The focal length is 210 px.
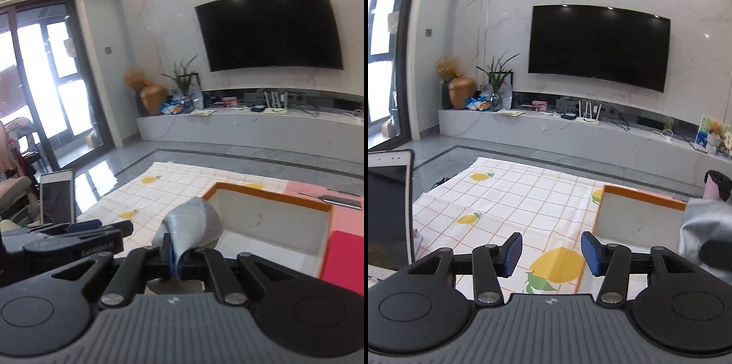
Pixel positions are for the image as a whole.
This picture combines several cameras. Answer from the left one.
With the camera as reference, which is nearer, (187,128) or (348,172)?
(348,172)

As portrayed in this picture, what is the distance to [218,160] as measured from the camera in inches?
63.55

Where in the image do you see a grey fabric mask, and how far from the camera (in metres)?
(192, 224), 0.112 metres

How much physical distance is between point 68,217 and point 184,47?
1.98 meters

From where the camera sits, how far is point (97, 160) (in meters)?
2.37

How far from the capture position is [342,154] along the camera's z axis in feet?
3.94

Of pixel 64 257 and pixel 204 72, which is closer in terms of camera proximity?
pixel 64 257

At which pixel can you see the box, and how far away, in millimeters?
(273,195), 306 millimeters

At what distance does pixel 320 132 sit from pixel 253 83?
73.0cm

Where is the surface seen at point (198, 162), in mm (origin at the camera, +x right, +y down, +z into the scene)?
(129, -158, 1677)

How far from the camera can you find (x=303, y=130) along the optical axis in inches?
52.56

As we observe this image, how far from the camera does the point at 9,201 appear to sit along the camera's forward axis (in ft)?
3.46

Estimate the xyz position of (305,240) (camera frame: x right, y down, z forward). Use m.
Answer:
(0.209, 0.096, 0.299)

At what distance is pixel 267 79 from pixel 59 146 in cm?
245.7

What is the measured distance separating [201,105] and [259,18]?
3.459 ft

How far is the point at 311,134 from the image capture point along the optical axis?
130.4 cm

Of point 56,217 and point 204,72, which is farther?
point 204,72

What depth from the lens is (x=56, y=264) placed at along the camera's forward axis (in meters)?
0.12

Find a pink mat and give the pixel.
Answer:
[346, 204]

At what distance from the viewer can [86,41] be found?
185.1 cm
